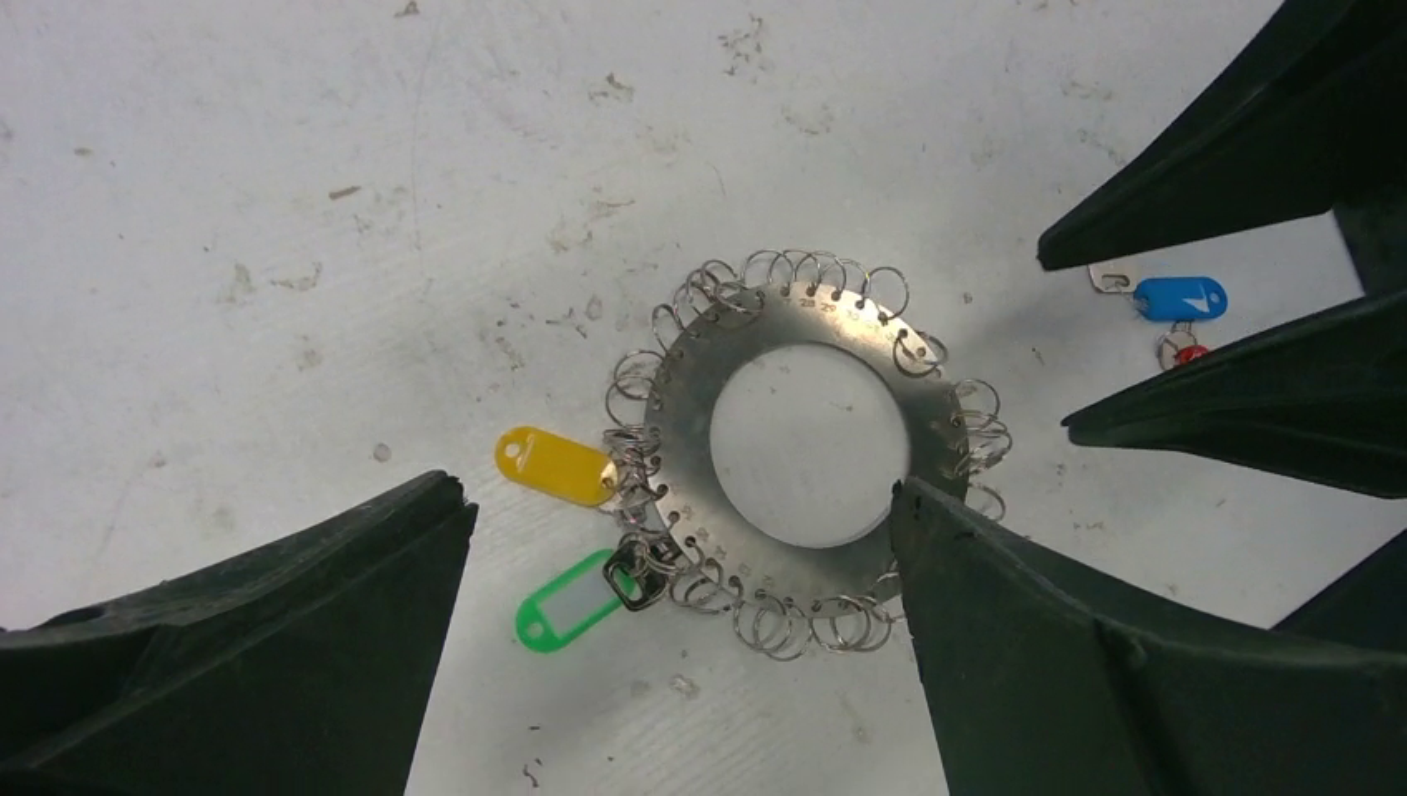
From the image, the width of the yellow tag at column 550, row 463 is estimated at 2.2 cm.
To fit around the green tag at column 573, row 601, the fingers should spread 2.2 cm.
Depth-wise, of the blue tag at column 1170, row 297 and the yellow tag at column 550, row 463, the nearer is the yellow tag.
The span of the green tag at column 573, row 601 along its longest direction is 3.7 cm.
The distance from the camera to the green tag at column 573, row 601 is 27.1 cm.
End to end, the yellow tag at column 550, row 463 spans about 4.8 cm.
